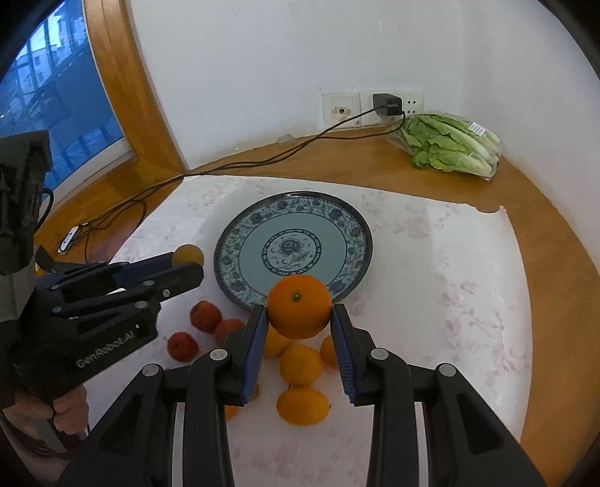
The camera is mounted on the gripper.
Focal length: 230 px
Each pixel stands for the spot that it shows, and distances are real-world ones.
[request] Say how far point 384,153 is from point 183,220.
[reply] 37.2 cm
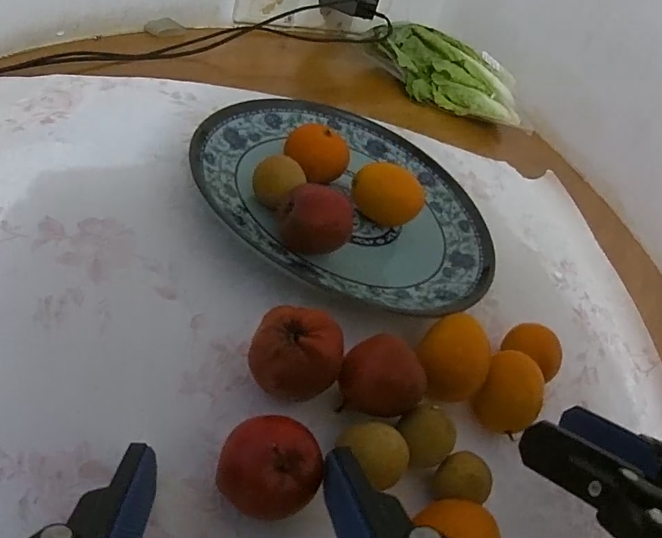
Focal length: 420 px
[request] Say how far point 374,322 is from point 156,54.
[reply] 31.0 cm
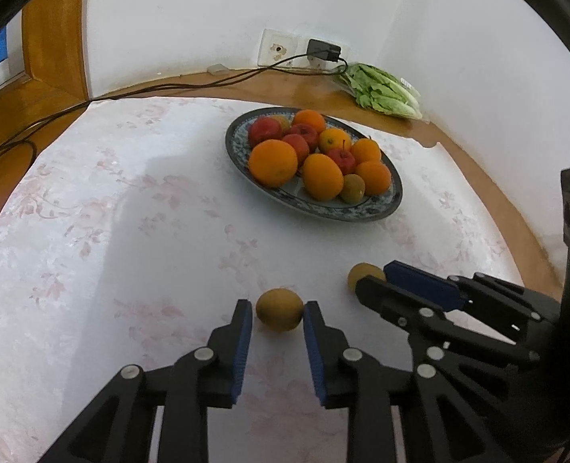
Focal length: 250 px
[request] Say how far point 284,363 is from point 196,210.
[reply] 11.6 cm
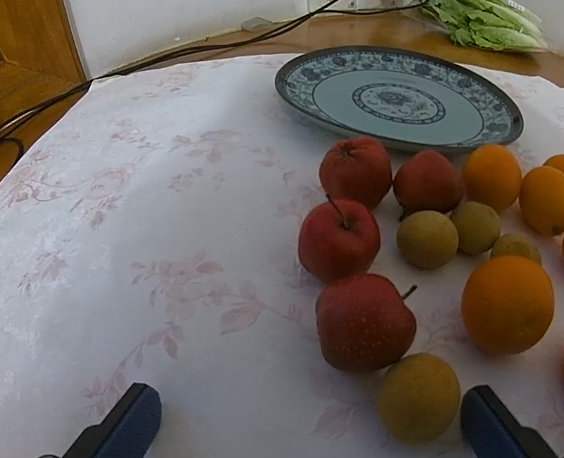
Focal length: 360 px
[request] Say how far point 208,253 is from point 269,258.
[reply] 2.6 cm
